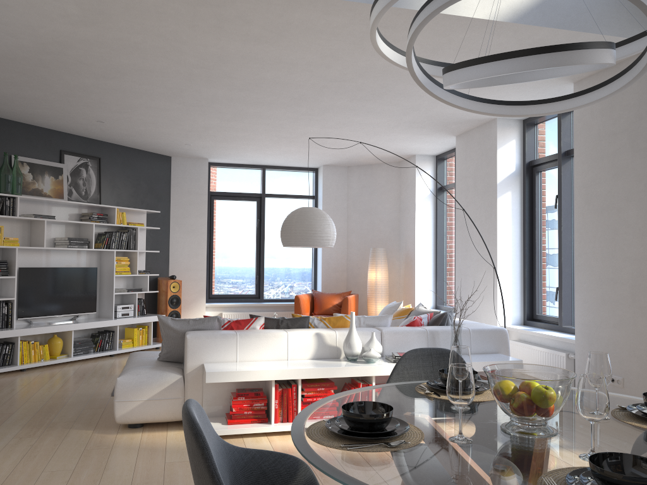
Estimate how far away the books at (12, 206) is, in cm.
662.5
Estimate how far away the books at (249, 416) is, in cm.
432.6
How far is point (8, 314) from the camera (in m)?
6.548
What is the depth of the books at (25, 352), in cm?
664.1
